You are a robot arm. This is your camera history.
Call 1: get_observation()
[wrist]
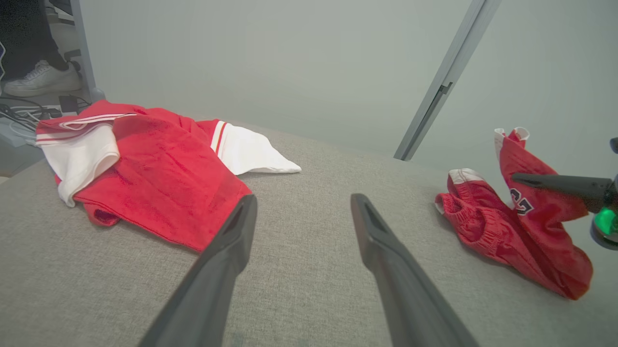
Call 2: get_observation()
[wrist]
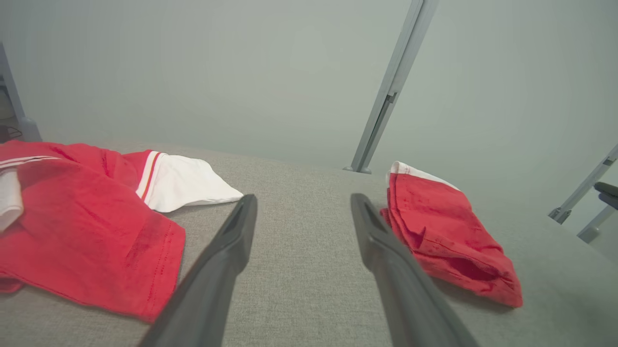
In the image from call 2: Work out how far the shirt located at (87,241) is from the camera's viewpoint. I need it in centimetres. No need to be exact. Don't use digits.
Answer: Eighteen centimetres
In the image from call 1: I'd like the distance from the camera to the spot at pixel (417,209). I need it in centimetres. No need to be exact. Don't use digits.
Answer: Thirty-two centimetres
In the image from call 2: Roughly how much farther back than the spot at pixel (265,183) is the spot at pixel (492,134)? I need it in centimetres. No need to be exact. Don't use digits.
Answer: Forty-three centimetres
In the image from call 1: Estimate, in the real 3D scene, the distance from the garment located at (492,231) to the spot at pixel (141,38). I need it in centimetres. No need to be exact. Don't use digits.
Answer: Eighty-four centimetres
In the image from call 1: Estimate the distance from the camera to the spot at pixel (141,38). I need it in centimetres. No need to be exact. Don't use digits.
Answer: Sixty-one centimetres
